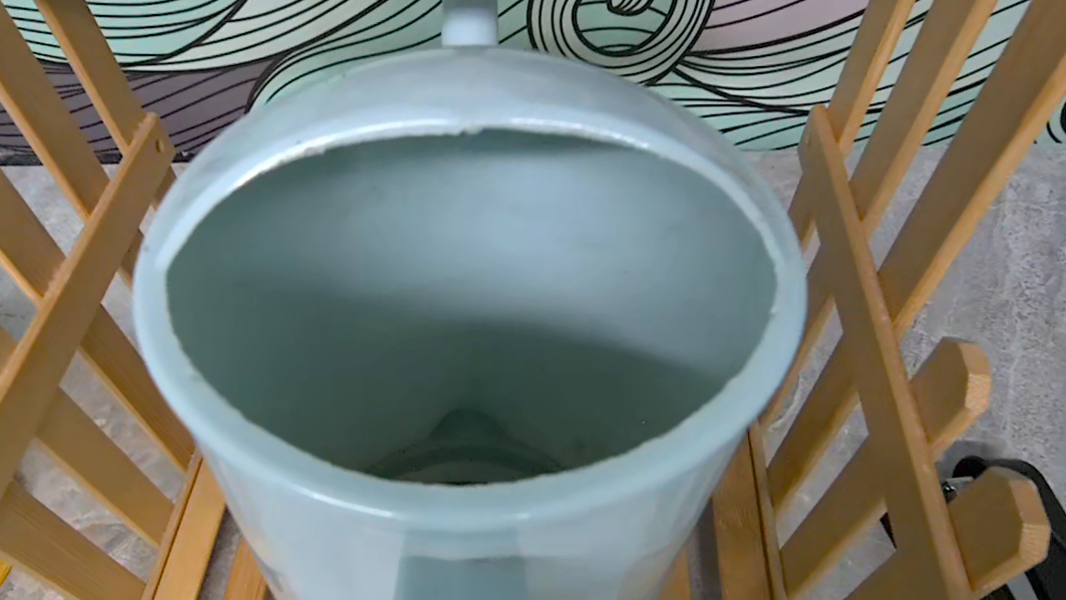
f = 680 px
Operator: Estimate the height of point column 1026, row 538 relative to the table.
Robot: about 0.170 m
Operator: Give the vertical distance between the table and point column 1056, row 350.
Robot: about 0.000 m
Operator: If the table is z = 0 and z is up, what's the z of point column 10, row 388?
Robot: about 0.137 m
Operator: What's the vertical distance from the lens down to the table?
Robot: about 0.318 m
